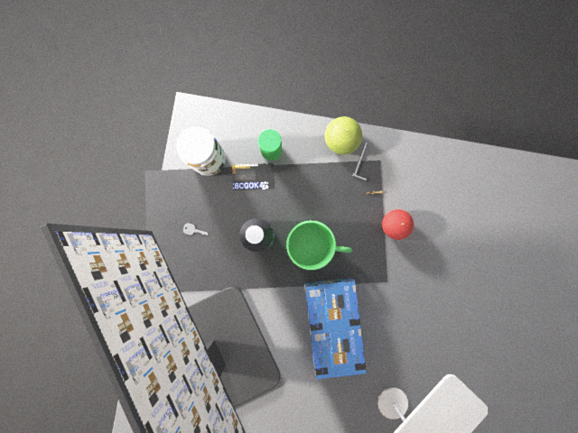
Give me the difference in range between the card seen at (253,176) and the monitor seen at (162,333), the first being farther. 300 mm.
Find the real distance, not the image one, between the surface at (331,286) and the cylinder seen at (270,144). 292 mm.
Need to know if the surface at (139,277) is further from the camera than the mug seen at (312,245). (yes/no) No.
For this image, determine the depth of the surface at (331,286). 788 mm.
